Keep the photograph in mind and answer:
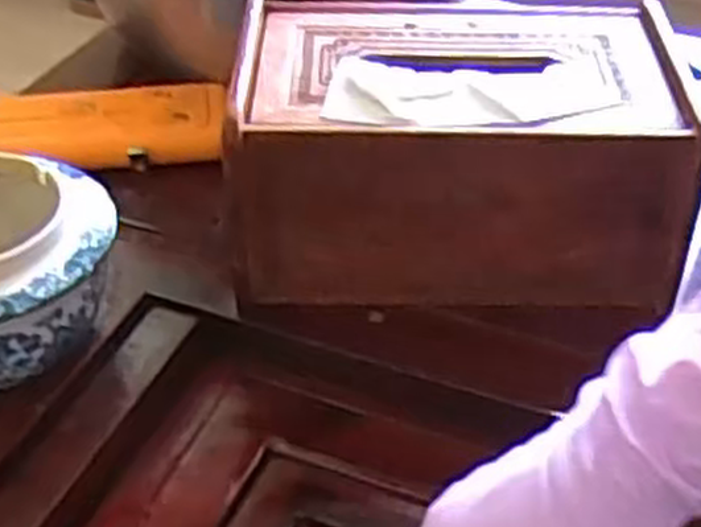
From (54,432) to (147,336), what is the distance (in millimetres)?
76

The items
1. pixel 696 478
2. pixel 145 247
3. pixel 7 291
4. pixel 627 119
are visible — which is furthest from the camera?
pixel 145 247

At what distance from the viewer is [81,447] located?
1.506 ft

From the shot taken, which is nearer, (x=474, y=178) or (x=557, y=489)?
(x=557, y=489)

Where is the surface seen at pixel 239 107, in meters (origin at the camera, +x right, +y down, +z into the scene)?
(-0.050, -0.070, 0.469)

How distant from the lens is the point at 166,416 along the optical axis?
50.2 centimetres

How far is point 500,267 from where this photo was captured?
1.679ft

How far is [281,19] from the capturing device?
1.799 feet

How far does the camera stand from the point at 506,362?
1.681 feet

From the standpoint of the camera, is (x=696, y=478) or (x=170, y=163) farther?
(x=170, y=163)

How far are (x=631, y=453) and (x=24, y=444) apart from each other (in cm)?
26.7

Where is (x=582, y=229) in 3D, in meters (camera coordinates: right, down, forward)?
(0.112, -0.017, 0.496)

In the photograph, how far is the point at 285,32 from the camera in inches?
21.18

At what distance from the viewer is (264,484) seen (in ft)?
1.580

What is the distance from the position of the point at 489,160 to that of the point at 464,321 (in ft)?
0.304

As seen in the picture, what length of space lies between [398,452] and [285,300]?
0.095 meters

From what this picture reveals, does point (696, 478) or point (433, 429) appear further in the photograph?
point (433, 429)

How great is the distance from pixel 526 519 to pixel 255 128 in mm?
215

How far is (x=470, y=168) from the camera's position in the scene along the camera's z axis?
0.474 metres

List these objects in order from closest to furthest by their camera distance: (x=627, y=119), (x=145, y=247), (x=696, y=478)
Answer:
(x=696, y=478)
(x=627, y=119)
(x=145, y=247)

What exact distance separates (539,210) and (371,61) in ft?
0.354

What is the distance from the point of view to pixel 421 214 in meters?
0.493

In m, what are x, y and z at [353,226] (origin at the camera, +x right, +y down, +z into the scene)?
(0.001, -0.018, 0.498)
